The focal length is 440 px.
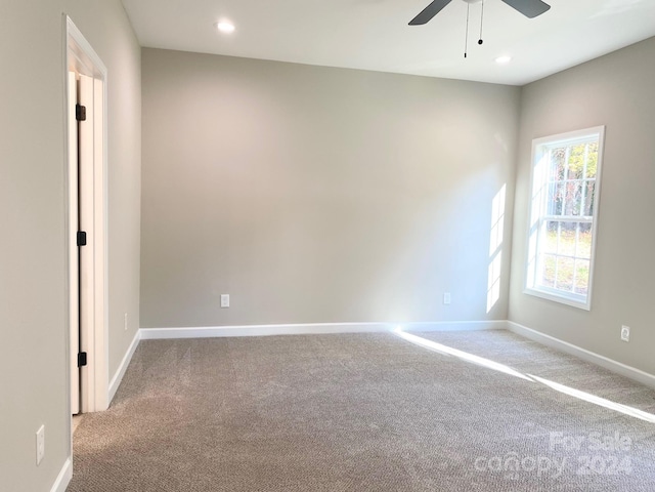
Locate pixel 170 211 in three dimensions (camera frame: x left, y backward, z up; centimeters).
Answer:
(151, -420, 33)

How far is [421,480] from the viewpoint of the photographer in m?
2.12

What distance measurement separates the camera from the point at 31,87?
156cm

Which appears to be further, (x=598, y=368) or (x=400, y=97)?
(x=400, y=97)

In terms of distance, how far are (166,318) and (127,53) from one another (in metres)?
2.35

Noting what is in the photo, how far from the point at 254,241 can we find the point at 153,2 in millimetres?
2170

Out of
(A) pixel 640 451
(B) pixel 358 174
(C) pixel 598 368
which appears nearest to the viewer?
(A) pixel 640 451

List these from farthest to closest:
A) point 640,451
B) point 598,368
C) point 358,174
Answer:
1. point 358,174
2. point 598,368
3. point 640,451

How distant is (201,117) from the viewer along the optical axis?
419 cm

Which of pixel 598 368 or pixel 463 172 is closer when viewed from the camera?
pixel 598 368

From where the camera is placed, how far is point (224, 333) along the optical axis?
172 inches

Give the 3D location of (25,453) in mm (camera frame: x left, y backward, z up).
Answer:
(1063, -1539, -728)

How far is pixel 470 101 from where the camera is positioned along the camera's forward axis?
4789 mm

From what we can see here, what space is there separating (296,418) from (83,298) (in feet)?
4.87

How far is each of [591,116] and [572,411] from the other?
2627 mm

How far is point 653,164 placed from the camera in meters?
3.43

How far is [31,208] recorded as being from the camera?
157cm

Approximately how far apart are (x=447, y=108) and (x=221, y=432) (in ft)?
12.8

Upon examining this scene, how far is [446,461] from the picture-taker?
2.28 m

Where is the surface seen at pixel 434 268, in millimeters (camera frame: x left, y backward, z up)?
(-1182, -4840, -243)

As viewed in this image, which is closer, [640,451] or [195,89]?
[640,451]

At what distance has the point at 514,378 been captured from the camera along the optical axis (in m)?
3.50

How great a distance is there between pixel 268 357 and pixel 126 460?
1691 millimetres
